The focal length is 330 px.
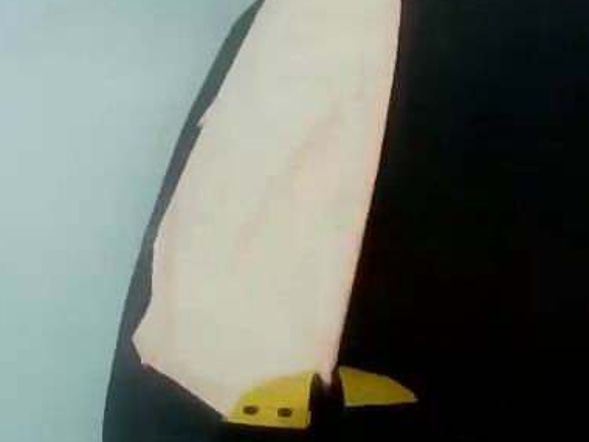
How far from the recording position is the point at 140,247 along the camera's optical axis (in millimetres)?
575

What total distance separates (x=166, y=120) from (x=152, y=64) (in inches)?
5.47

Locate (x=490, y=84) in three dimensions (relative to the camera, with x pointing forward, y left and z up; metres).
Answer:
(0.122, -0.089, 0.064)

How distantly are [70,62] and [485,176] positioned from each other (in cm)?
71.8

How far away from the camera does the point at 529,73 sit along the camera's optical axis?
0.348 feet

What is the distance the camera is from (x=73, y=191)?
19.65 inches

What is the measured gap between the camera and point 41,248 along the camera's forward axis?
446 mm

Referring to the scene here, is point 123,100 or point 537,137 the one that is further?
point 123,100

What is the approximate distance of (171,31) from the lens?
0.649 m

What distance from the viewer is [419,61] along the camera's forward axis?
16.4cm

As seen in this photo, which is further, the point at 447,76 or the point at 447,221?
the point at 447,76

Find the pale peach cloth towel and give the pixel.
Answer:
(276, 210)

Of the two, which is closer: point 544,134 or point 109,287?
point 544,134

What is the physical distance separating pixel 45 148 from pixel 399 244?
0.617 m

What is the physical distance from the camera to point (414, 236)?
130 millimetres

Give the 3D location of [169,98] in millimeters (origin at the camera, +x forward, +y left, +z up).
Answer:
(646, 275, 265)

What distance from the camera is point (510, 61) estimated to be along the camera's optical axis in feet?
0.379

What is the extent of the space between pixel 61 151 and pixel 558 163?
668mm
